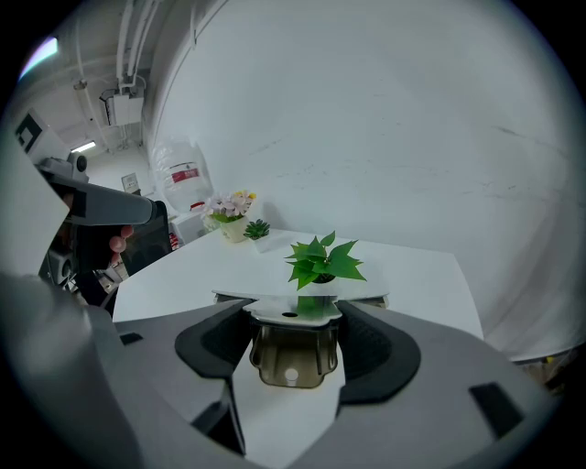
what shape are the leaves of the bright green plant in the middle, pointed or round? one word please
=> pointed
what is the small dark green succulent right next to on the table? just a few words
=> the pot of pink flowers
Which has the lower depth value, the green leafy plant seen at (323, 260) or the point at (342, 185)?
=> the green leafy plant seen at (323, 260)
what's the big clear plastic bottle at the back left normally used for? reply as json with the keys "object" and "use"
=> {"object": "big clear plastic bottle", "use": "holding drinking water"}
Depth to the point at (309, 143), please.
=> 14.5 inches
